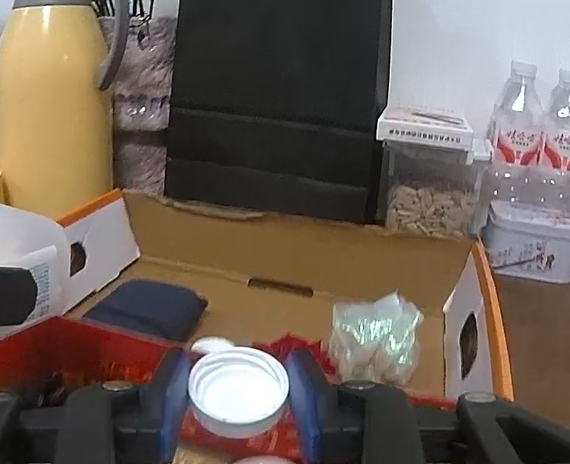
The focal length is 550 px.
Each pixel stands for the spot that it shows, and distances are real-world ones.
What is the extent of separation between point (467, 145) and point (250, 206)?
0.268 meters

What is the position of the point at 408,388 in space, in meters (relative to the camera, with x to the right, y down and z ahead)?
(0.086, 0.107, 0.363)

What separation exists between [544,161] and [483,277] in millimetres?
305

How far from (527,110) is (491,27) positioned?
113 millimetres

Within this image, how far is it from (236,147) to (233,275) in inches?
7.95

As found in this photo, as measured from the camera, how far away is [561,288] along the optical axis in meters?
0.545

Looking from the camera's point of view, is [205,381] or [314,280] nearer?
[205,381]

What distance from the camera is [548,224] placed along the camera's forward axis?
55.0cm

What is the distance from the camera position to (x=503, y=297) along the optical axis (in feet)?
1.697

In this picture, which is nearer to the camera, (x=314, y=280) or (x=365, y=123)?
(x=314, y=280)

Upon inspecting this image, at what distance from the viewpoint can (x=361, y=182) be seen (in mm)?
611

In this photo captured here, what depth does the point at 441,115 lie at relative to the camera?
59.7cm

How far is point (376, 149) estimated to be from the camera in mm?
607

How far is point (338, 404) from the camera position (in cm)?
10.3

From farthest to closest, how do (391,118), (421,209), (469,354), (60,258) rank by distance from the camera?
(421,209) > (391,118) > (469,354) > (60,258)

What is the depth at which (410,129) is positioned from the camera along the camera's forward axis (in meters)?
0.533

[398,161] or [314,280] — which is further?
[398,161]

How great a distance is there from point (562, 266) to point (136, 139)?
0.539m

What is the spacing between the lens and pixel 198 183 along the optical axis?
26.66 inches

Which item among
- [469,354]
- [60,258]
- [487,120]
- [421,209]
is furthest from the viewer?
[487,120]

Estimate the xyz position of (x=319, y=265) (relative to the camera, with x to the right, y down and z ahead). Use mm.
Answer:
(30, 29, 482)

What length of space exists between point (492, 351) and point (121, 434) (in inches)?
10.10

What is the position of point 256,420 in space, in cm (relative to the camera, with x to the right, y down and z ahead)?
(-0.6, 4.3, 12.2)
